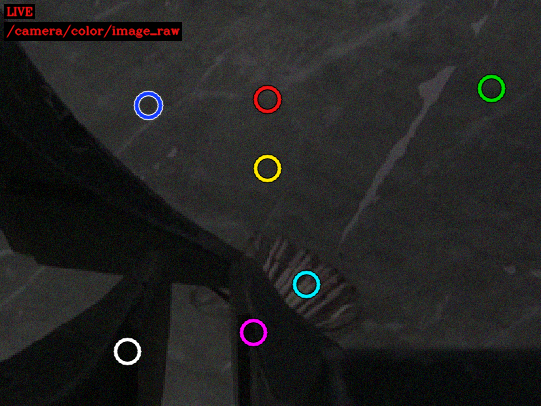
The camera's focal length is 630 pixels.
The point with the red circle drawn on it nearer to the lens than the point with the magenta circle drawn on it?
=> Nope.
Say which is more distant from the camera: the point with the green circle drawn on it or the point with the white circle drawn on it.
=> The point with the green circle drawn on it.
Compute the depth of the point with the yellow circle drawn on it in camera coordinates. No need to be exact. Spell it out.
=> Thirty-two centimetres.
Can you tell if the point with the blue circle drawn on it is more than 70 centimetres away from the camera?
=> Nope.
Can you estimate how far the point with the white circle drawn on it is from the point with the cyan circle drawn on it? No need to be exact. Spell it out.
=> Twenty-one centimetres.
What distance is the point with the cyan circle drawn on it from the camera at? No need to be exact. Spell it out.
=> Thirty centimetres.
